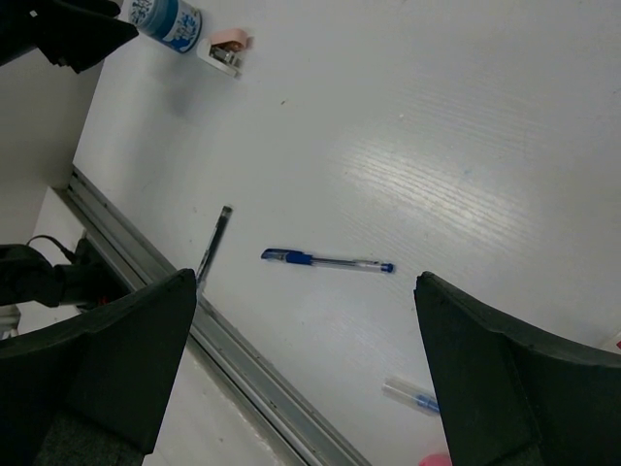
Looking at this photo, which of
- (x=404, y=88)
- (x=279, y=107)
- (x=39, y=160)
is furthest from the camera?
(x=39, y=160)

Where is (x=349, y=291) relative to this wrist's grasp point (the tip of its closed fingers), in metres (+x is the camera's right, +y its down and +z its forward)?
(0.034, 0.038, 0.203)

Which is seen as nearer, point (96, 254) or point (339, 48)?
point (339, 48)

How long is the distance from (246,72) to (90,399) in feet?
1.452

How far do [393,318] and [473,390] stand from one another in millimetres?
237

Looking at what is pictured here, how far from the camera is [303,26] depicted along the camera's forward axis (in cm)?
41.4

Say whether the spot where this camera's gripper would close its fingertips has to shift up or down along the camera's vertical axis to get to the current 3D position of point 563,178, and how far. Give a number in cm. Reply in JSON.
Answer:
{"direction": "up", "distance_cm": 5.6}

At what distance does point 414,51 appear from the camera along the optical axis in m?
0.337

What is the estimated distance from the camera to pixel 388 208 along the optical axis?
1.108ft

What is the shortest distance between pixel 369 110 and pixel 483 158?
118mm

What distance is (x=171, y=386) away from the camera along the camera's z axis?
126mm

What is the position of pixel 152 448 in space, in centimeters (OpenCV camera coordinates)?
(-5.0, 6.6, 11.3)

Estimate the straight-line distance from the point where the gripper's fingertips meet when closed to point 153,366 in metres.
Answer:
0.061

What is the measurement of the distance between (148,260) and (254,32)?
342 millimetres

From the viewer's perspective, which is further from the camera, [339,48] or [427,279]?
[339,48]

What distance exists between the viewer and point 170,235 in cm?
52.0

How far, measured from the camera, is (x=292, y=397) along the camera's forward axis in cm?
38.0

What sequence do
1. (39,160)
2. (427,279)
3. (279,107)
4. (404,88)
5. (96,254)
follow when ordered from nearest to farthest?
(427,279), (404,88), (279,107), (96,254), (39,160)

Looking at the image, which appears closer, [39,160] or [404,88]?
[404,88]

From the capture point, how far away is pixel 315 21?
0.405 meters

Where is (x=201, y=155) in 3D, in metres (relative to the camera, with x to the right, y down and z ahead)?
(-0.154, -0.097, 0.496)

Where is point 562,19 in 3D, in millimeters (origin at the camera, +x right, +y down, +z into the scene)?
(176, -152, 273)

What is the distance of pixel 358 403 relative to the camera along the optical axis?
13.28 inches

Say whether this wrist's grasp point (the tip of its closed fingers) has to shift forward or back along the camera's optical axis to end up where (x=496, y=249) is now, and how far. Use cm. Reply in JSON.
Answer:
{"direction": "forward", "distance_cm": 13.5}

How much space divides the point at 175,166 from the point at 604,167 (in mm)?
482

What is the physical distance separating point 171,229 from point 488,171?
40.6cm

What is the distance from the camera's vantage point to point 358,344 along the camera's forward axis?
342mm
